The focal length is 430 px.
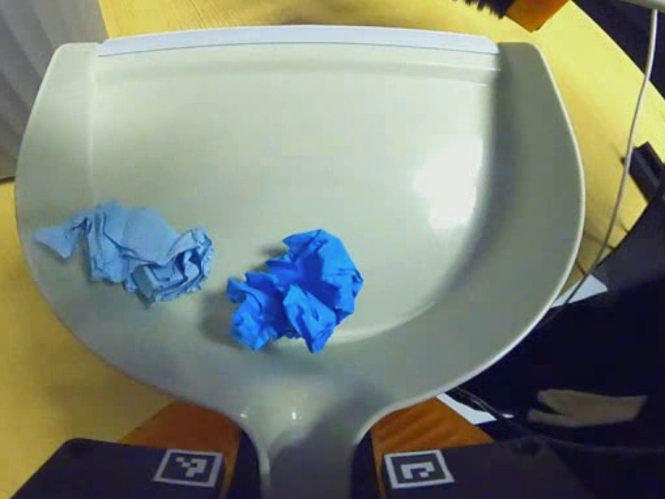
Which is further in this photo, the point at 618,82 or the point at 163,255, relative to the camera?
the point at 618,82

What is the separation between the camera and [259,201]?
145mm

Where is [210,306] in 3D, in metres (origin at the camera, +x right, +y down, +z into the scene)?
(-0.043, 0.024, 0.143)

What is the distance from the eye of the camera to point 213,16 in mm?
244

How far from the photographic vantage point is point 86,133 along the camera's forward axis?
0.136 m

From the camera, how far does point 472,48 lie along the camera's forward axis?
0.469 ft

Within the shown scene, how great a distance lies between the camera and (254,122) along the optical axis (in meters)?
0.143

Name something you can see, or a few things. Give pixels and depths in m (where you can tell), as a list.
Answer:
- cable (646, 81)
- grey dustpan (383, 131): 0.148 m

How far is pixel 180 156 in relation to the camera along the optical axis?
14.2 cm

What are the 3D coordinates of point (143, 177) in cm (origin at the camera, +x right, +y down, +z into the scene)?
(-7.0, -3.0, 14.1)

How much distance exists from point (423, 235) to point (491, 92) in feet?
0.241

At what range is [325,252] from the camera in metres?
0.135

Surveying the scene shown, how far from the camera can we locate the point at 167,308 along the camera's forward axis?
138mm

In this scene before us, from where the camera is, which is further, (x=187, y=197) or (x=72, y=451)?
(x=187, y=197)

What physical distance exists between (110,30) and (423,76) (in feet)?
0.764

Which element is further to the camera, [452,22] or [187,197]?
[452,22]

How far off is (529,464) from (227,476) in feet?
0.214

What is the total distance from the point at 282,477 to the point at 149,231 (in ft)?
0.330
